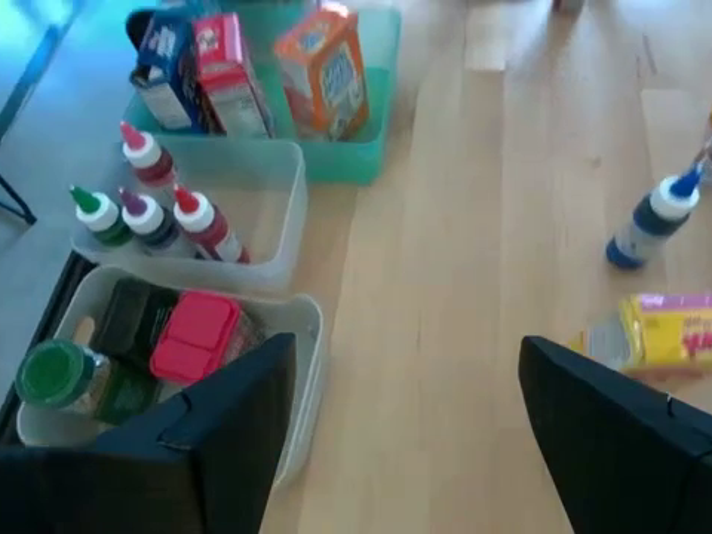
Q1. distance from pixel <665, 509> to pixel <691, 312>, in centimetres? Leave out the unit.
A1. 25.6

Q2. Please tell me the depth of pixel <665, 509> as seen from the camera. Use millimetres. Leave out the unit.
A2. 61

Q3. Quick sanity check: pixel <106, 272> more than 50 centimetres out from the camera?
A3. No.

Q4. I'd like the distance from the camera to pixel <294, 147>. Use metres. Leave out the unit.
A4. 0.426

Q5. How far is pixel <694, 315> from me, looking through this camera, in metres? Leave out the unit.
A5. 0.267

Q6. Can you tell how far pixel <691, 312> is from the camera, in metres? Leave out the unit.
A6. 0.268

